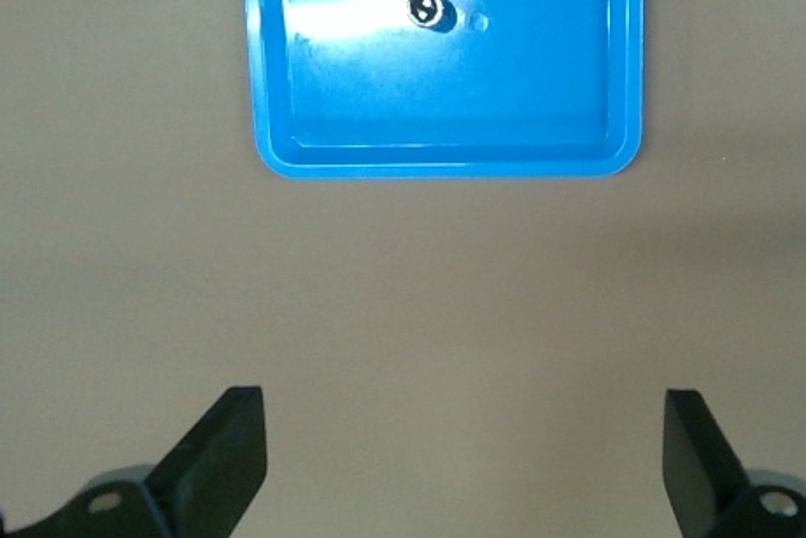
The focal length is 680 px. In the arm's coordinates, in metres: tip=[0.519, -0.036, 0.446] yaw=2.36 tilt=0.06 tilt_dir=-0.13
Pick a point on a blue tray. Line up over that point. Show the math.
Blue tray: at (444, 4)
Where the gripper would land: (519, 177)
Error right in the image ≈ -0.058 m
Error up in the image ≈ 0.149 m
Image right, in the arm's axes = (cos(yaw), sin(yaw)) = (cos(2.36), sin(2.36)) = (-0.710, 0.704)
Image up, in the arm's axes = (-sin(yaw), cos(yaw)) = (-0.704, -0.710)
Move = error right × image right + error up × image up = -0.058 × (-0.710, 0.704) + 0.149 × (-0.704, -0.710) = (-0.064, -0.147) m
Target = tip + move = (0.519, -0.036) + (-0.064, -0.147) = (0.455, -0.183) m
Length of the move = √((-0.064)² + (-0.147)²) = 0.160 m
Already lined up (within 0.02 m)? 0.160 ≥ 0.02, so no
